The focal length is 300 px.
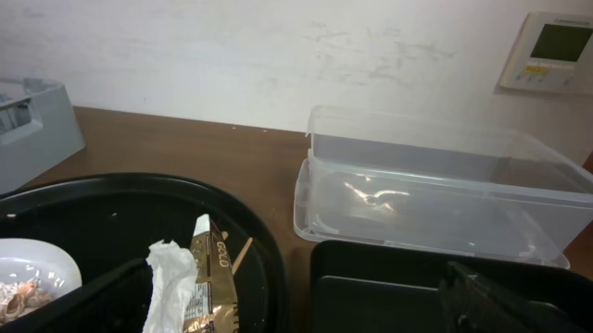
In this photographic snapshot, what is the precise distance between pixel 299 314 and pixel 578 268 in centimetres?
34.4

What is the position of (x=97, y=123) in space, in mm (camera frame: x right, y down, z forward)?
(-380, -81, 578)

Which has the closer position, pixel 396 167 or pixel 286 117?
pixel 396 167

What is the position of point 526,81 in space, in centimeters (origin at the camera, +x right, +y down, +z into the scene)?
(41.8, -15.0, 53.4)

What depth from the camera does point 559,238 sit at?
1.078ft

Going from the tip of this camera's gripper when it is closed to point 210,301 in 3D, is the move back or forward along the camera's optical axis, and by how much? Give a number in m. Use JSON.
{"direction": "forward", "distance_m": 0.131}

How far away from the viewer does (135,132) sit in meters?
0.558

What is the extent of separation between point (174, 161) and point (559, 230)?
0.510 m

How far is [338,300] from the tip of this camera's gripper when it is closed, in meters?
0.215

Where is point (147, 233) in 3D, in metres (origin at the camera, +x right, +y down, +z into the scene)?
(-0.163, 0.076, 0.334)

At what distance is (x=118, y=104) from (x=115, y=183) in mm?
321

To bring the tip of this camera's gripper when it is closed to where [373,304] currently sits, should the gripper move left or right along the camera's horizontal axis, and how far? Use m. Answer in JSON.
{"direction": "right", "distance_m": 0.076}

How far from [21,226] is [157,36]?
0.391 m

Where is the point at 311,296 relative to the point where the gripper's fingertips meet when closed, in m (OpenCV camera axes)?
(0.017, 0.086, 0.182)

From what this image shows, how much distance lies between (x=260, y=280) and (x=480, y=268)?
0.694 ft

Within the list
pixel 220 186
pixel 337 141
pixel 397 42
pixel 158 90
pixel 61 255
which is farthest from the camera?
pixel 158 90

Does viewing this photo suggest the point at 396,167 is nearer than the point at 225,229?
No

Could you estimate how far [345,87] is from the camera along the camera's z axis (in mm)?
577

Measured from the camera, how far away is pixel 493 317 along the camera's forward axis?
0.070 m

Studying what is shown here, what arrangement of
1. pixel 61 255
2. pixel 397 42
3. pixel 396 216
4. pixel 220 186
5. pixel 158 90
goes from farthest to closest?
pixel 158 90 > pixel 397 42 > pixel 220 186 > pixel 396 216 > pixel 61 255

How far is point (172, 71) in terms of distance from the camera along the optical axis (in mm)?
591

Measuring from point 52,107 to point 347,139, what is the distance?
1.436 feet

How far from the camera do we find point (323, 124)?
0.460 metres

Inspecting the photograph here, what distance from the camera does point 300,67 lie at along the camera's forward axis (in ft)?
1.856

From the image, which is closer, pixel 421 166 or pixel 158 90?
pixel 421 166

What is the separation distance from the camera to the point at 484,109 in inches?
22.54

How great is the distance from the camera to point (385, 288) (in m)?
0.301
